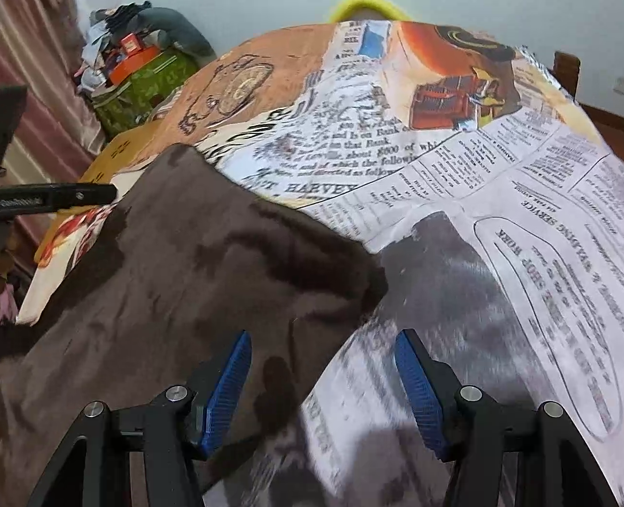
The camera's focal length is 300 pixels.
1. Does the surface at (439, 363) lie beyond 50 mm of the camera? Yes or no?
Yes.
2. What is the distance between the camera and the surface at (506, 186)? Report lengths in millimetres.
About 144 mm.
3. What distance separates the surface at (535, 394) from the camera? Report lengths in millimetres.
About 87 mm.
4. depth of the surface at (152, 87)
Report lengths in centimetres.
About 118 cm.
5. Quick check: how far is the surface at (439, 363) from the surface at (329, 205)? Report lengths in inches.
About 5 in.
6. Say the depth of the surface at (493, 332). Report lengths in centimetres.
About 11 cm.
